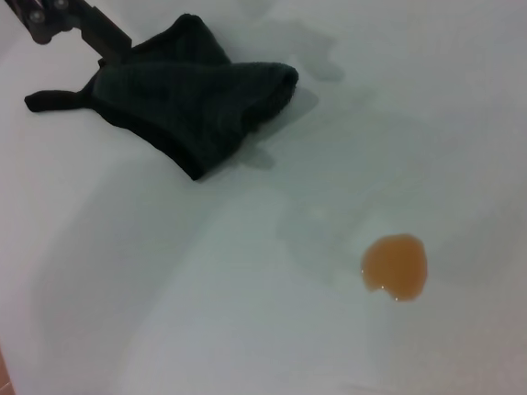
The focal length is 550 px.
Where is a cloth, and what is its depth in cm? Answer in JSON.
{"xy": [175, 92], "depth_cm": 31.7}
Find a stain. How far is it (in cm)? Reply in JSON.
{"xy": [394, 266], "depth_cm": 26.7}
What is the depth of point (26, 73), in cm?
38.8
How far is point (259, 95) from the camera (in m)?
0.294
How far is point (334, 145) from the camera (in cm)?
30.5
